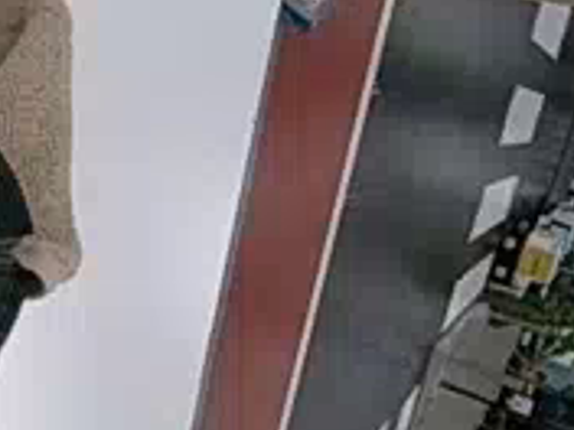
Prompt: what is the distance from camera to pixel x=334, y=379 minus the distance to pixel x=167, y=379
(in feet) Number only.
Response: 11.4

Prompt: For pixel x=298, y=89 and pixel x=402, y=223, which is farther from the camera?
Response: pixel x=402, y=223

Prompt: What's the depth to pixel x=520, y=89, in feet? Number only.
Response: 21.7

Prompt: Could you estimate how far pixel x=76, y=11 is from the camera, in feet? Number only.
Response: 1.2

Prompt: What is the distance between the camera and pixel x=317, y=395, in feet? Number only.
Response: 12.8

